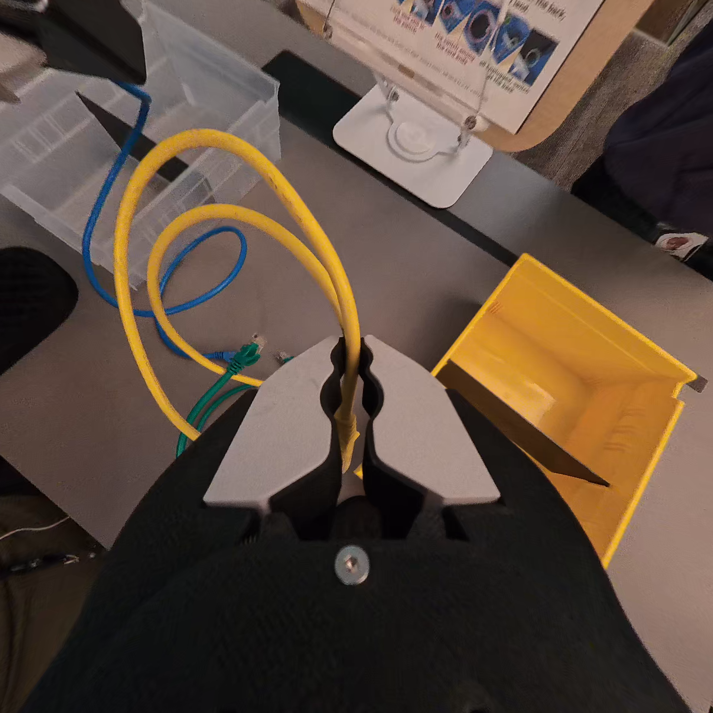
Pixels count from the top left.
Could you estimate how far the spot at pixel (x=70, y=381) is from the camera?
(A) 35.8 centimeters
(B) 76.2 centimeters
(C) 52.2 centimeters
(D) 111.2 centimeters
(A) 35.8 centimeters
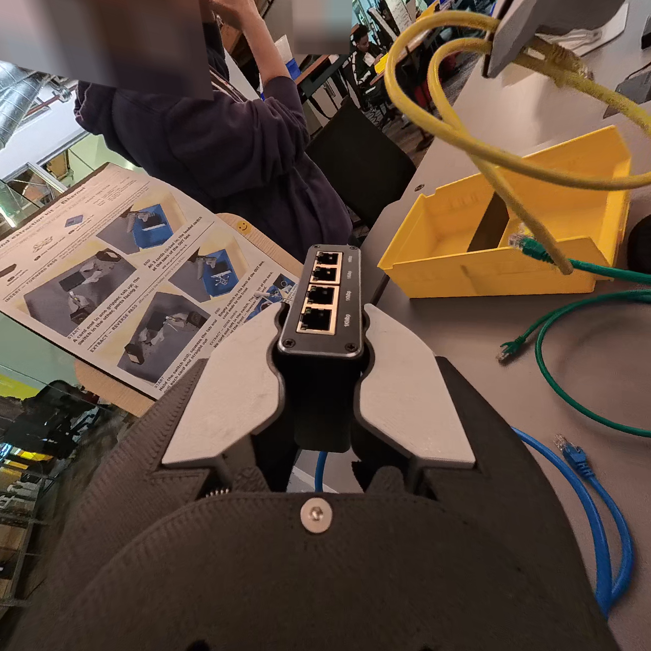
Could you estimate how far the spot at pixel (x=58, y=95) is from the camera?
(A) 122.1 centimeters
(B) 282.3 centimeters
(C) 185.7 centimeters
(B) 282.3 centimeters
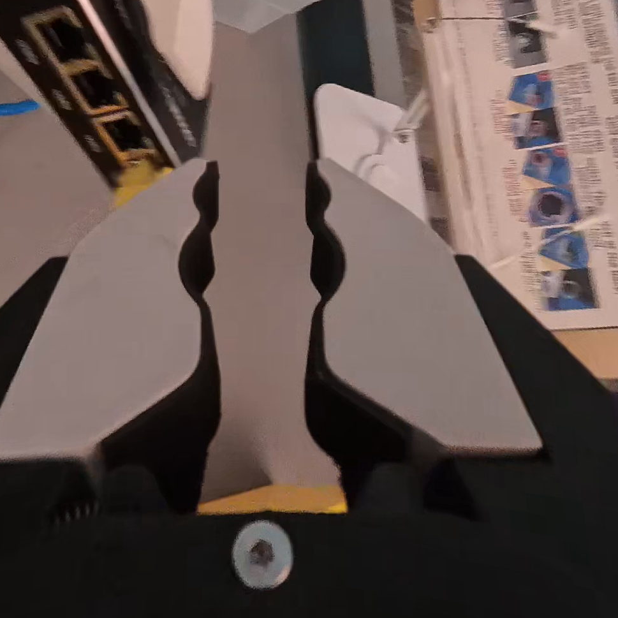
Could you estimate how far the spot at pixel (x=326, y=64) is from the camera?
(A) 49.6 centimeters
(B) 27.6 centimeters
(A) 49.6 centimeters
